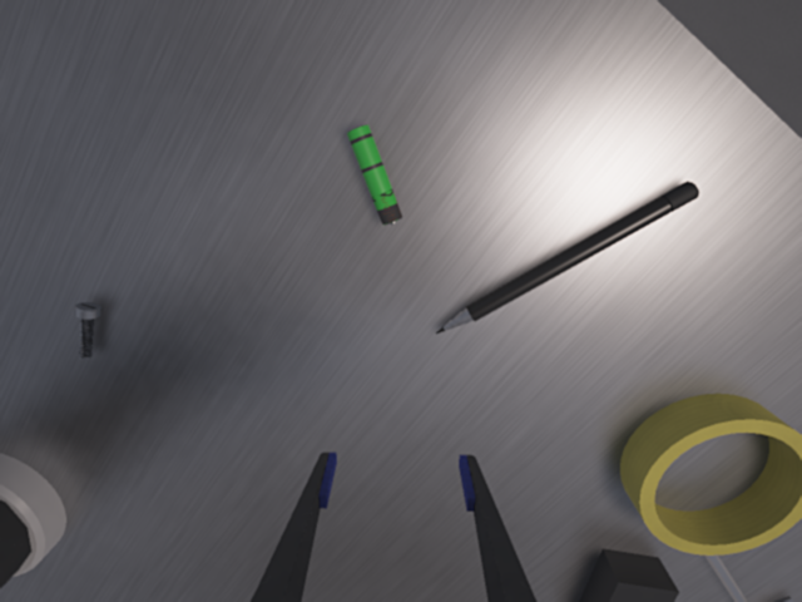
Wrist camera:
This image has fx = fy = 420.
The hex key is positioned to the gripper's right.
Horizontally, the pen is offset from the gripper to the right.
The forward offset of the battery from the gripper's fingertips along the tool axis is 7.8cm.
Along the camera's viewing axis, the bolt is 22.5cm out.
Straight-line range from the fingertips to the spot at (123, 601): 30.7cm.
